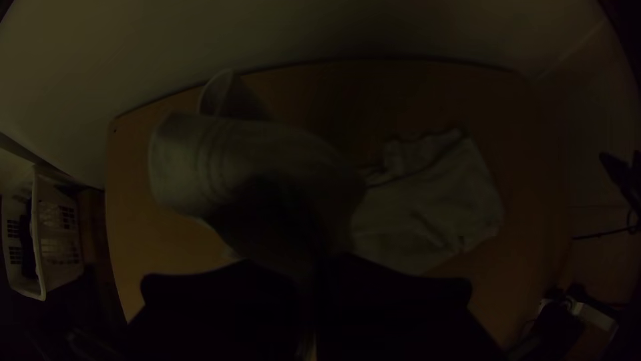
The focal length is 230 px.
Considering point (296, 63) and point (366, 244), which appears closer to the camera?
point (366, 244)

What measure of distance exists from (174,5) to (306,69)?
0.826ft

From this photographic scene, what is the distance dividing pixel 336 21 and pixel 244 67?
183mm

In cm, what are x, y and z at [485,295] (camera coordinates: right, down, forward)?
(34.4, 21.4, 30.1)

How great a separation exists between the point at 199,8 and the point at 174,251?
35.4 centimetres

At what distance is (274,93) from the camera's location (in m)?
0.363

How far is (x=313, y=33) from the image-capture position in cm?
33.2

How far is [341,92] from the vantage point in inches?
14.54

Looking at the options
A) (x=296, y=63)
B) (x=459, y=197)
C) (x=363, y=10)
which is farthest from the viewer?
(x=296, y=63)

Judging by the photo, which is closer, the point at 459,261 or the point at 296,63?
the point at 459,261

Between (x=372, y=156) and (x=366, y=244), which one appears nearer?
(x=366, y=244)

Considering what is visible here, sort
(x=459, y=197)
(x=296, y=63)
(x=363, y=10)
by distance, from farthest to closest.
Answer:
(x=296, y=63) → (x=459, y=197) → (x=363, y=10)

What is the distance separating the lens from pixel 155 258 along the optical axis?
0.294 m

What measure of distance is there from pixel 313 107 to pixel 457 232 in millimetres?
319

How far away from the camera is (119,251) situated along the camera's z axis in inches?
11.39

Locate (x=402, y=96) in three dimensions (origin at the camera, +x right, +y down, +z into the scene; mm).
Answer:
(177, -159, 376)

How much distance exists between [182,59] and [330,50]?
0.877ft

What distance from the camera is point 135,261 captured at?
289mm

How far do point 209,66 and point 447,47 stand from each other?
20.37 inches

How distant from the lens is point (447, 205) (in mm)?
330

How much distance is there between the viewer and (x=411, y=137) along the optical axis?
35.8 centimetres

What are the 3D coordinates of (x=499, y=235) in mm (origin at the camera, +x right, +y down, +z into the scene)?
(384, 104, 329)

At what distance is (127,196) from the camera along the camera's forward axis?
31.1cm
